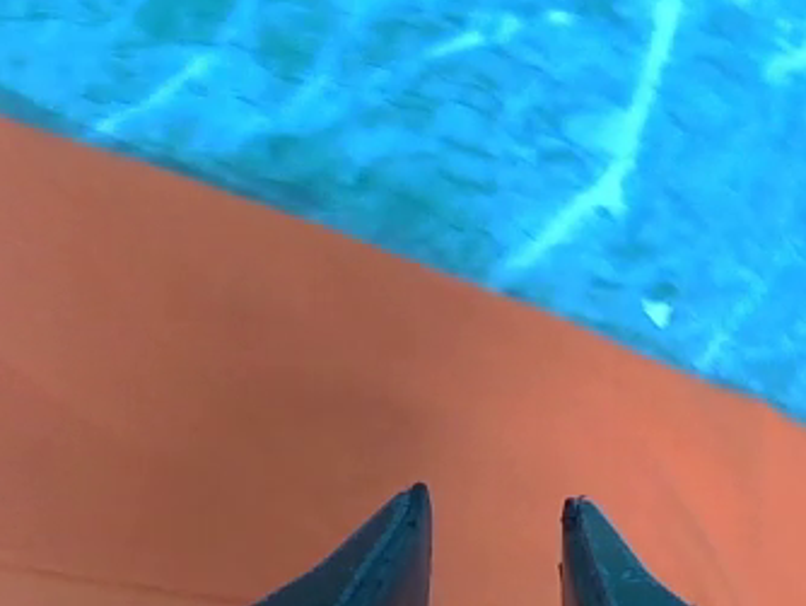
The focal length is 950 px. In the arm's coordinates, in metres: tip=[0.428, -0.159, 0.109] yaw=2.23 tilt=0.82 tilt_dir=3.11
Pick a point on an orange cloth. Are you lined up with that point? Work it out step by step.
Orange cloth: pixel (88, 397)
Where the gripper would land if lowered vertically: (294, 390)
Gap right in the image ≈ -0.044 m
Gap up in the image ≈ 0.004 m
Image right, in the arm's axes = (cos(yaw), sin(yaw)) = (cos(2.23), sin(2.23)) = (-0.612, 0.790)
Image up, in the arm's axes = (-sin(yaw), cos(yaw)) = (-0.790, -0.612)
Move = gap right × image right + gap up × image up = -0.044 × (-0.612, 0.790) + 0.004 × (-0.790, -0.612) = (0.024, -0.037) m
Target = tip + move = (0.428, -0.159) + (0.024, -0.037) = (0.452, -0.196) m
Distance to move = √(0.024² + (-0.037)²) = 0.044 m
Lined up (within 0.02 m)? 0.044 ≥ 0.02, so no
